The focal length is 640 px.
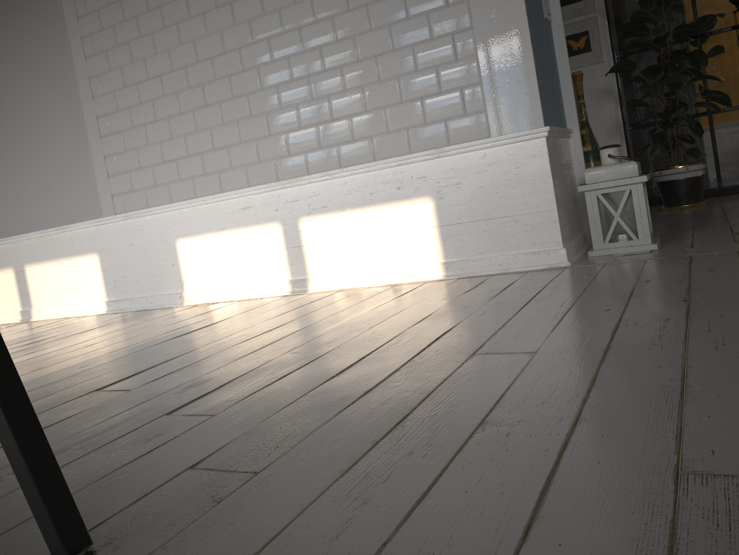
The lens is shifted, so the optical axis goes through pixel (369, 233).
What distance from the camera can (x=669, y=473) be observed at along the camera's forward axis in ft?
2.72

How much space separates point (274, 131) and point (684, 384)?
2.51 metres

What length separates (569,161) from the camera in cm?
312

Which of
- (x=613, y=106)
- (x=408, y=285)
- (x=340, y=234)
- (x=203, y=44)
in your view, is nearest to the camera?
(x=408, y=285)

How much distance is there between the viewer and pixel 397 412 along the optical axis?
4.07 feet

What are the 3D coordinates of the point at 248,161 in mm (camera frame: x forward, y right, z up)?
(3392, -642, 383)

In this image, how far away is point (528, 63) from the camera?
267cm

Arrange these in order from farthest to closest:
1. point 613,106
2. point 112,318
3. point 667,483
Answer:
point 613,106 > point 112,318 > point 667,483

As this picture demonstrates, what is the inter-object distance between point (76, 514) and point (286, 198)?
251 centimetres

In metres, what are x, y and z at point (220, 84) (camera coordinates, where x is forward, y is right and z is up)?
(3.41, -0.80, 0.79)

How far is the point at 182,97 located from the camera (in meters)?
3.54

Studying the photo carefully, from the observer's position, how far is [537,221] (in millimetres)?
2760

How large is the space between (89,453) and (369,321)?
108 centimetres

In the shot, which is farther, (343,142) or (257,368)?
(343,142)

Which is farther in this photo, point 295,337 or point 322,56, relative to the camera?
point 322,56

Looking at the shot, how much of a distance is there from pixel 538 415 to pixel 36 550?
80cm

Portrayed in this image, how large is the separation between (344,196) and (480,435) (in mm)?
2208

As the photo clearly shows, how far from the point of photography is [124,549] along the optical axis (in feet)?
2.88

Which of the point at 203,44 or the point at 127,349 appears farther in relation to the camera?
the point at 203,44

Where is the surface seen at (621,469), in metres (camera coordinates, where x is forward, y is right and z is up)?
(0.86, 0.34, -0.32)

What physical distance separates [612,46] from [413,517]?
5.01 meters

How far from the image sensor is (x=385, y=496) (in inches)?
35.3

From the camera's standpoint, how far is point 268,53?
3.25 metres
